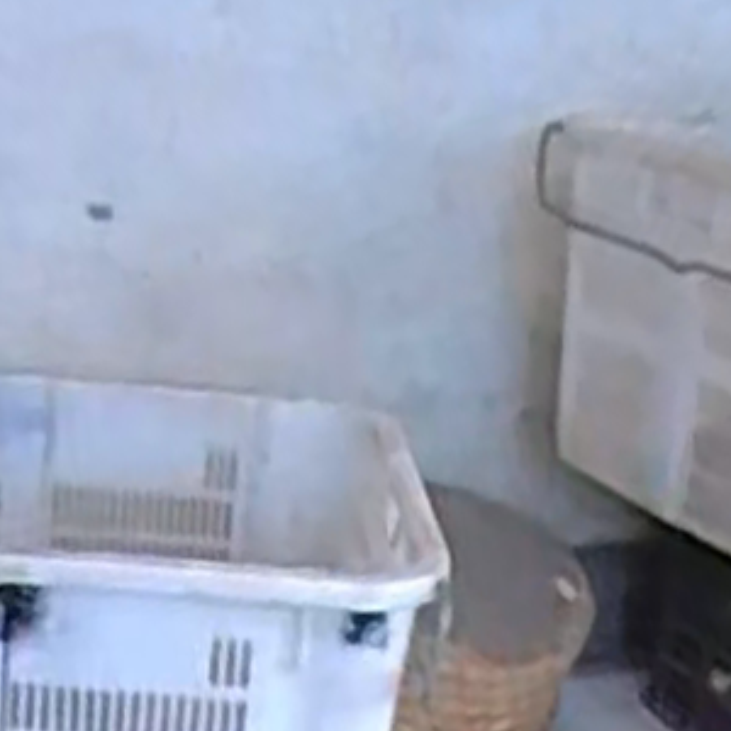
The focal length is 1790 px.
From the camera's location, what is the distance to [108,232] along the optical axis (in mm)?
1767

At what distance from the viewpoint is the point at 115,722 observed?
1295 mm

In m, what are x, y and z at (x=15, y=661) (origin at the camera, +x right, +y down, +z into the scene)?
(-0.251, 0.212, 1.266)

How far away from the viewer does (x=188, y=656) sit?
4.202 feet

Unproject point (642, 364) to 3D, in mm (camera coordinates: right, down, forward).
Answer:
(275, -1, 1815)

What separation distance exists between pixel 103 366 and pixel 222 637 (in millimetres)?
565

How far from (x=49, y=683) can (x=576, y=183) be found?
0.85 m

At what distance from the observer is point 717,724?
1.92 m

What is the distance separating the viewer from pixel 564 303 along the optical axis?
1.97 metres

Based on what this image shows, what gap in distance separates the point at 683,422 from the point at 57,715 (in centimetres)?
75.8

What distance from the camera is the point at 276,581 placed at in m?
1.28

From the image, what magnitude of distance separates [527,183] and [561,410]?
0.830ft

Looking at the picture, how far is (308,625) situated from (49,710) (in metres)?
0.20

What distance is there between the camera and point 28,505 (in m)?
1.70

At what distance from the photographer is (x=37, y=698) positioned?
127.9 cm

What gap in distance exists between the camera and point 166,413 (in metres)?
1.69

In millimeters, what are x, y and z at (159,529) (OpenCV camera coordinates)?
(-197, 157, 1699)
